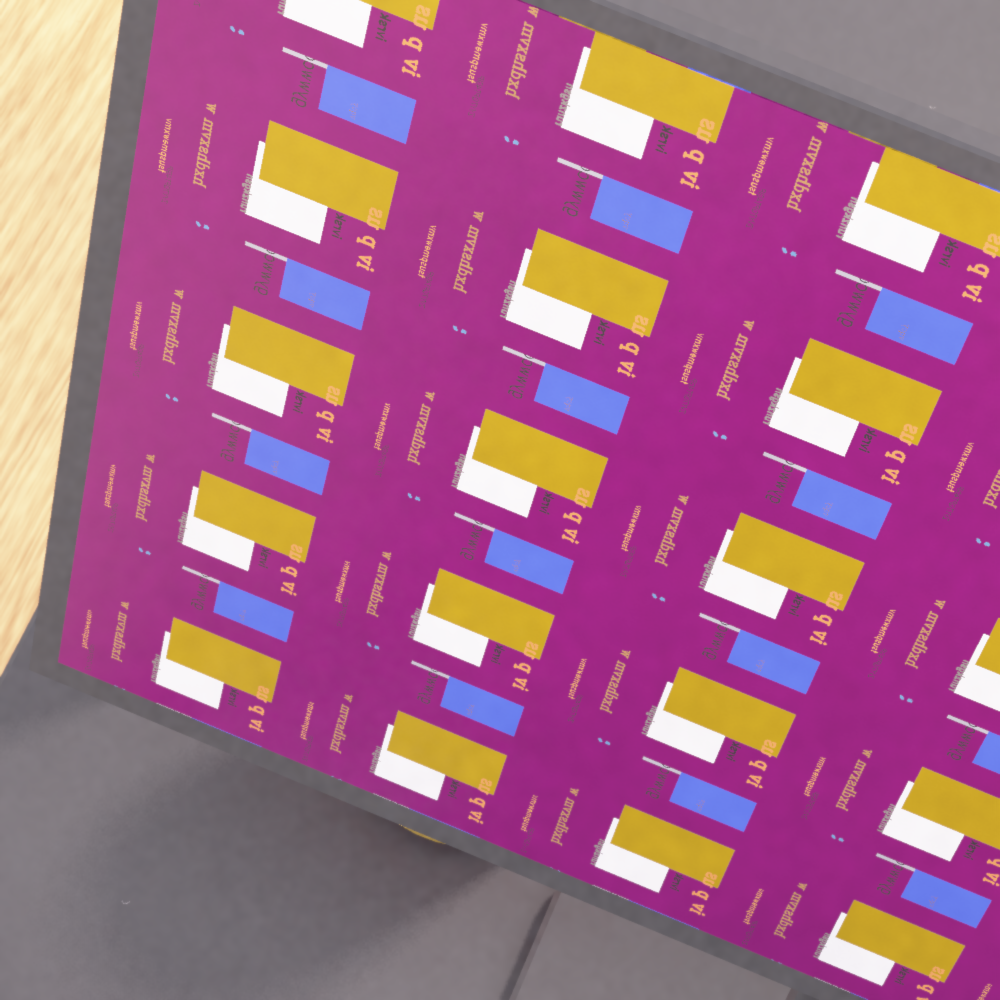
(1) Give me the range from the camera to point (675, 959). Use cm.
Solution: 119.0 centimeters
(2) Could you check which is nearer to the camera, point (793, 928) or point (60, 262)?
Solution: point (793, 928)
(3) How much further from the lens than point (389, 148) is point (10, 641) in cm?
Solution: 140.7 centimeters
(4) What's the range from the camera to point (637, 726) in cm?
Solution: 100.5 centimeters
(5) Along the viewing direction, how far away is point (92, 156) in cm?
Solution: 253.8 centimeters
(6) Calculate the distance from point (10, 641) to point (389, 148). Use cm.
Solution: 144.7 centimeters
